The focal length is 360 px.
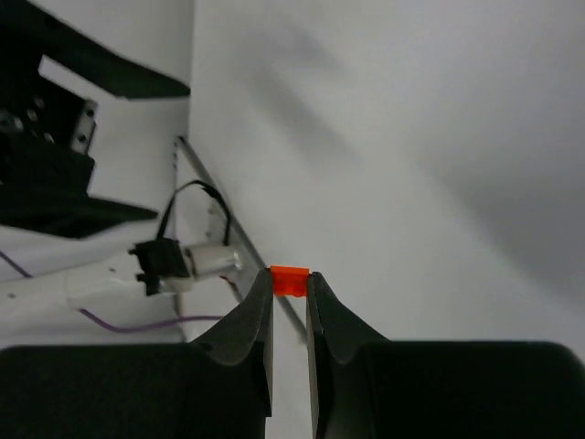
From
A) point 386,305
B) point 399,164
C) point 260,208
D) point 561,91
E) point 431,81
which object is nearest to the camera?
point 561,91

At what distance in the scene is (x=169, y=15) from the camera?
65.5 cm

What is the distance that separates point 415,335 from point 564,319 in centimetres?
12.7

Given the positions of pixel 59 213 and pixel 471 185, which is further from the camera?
pixel 471 185

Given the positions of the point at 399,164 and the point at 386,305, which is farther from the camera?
the point at 386,305

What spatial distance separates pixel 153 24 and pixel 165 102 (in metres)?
0.156

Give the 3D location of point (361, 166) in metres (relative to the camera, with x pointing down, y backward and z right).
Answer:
(-0.054, -0.339, 0.059)

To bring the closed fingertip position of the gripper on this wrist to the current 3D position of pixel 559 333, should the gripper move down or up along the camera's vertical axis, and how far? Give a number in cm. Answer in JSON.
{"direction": "down", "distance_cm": 4.7}

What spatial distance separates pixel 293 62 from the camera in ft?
1.287

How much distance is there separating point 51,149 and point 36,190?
0.049 metres

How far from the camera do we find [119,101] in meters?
0.713

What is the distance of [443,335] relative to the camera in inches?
11.72

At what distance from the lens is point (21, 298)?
18.35 inches

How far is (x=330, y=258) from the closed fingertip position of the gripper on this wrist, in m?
0.265

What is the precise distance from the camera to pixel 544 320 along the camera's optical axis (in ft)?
0.750

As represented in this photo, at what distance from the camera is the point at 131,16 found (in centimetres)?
62.8

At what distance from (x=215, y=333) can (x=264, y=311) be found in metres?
0.018

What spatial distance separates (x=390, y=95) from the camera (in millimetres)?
293

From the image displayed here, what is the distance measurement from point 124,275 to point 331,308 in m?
0.505

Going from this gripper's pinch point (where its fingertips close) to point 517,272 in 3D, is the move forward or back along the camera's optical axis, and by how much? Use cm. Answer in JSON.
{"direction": "forward", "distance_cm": 8.8}

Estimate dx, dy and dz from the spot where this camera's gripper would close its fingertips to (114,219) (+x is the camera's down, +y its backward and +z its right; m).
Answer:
(-0.024, -0.071, -0.111)

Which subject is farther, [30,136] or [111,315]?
[111,315]

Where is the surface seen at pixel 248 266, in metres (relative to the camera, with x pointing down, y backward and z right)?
(0.070, -0.589, -0.083)

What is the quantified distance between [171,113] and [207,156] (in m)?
0.202

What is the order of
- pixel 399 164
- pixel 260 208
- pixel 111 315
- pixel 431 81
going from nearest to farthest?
pixel 431 81 < pixel 399 164 < pixel 260 208 < pixel 111 315

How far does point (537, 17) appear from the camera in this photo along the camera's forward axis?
0.199 m

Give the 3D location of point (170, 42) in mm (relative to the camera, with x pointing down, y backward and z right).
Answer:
(-349, -686, -248)
